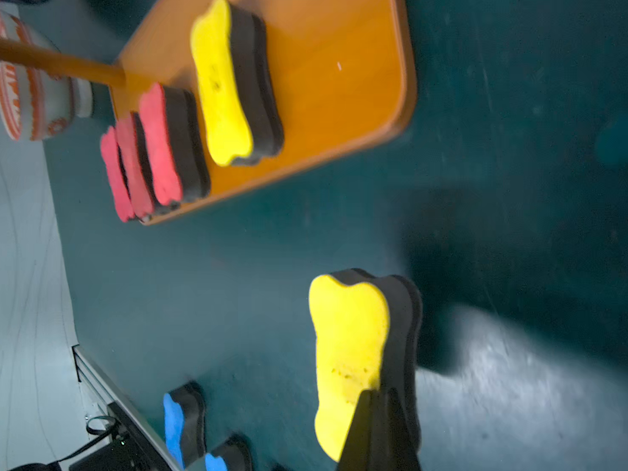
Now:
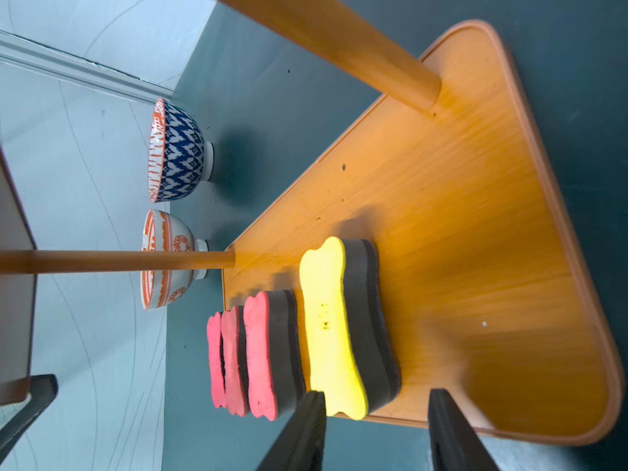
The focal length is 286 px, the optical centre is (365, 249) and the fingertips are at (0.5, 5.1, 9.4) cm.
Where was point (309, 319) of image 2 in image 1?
[202, 84]
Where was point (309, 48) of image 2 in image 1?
out of view
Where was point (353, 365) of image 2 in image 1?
[240, 112]
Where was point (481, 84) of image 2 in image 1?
out of view
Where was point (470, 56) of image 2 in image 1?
out of view
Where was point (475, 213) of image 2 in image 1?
out of view
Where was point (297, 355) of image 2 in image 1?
[198, 141]
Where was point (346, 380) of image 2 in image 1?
[237, 128]
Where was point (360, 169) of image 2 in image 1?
out of view
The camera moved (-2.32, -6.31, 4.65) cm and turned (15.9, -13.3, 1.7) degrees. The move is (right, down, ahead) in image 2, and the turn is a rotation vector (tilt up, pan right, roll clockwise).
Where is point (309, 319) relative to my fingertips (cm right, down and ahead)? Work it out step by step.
Same point in image 1: (202, 84)
Lens distortion: small, but non-square pixels can throw off triangulation
Depth by eye ≈ 13.6 cm
Right of the camera ≈ -2.6 cm
Down from the camera ≈ 3.1 cm
From the fingertips = (right, down, depth) − fingertips = (-2.6, 3.1, 13.6) − (0.5, 5.1, 9.4) = (-3.1, -2.0, 4.2) cm
If I closed now, would that point be between the fingertips? no
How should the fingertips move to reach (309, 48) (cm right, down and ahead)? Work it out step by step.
Same point in image 1: out of view, so can't triangulate
Depth by eye ≈ 8.9 cm
Right of the camera ≈ -1.8 cm
Down from the camera ≈ -5.9 cm
From the fingertips = (right, down, depth) − fingertips = (-1.8, -5.9, 8.9) − (0.5, 5.1, 9.4) = (-2.3, -11.0, -0.5) cm
If I closed now, would that point be between the fingertips? no
